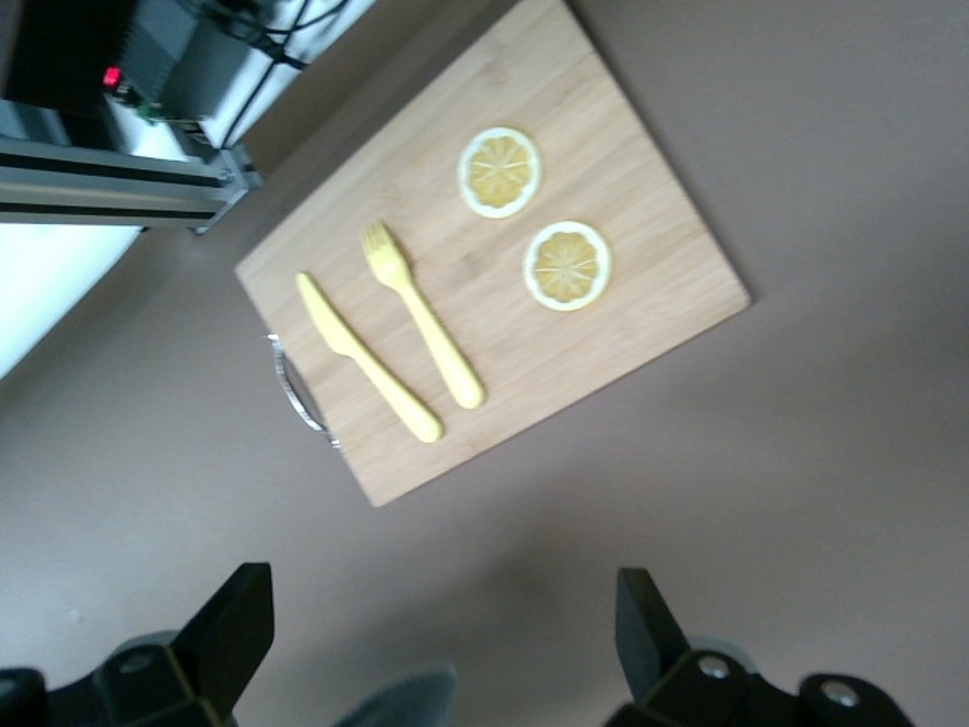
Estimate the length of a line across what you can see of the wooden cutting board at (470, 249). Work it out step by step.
True size ≈ 24.1 cm
Opposite edges: (394, 118), (563, 407)
Size in pixels = √((563 - 394)² + (407 - 118)²) = 335 px
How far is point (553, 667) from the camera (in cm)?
47.4
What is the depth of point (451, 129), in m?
0.408
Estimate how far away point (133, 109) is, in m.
0.435
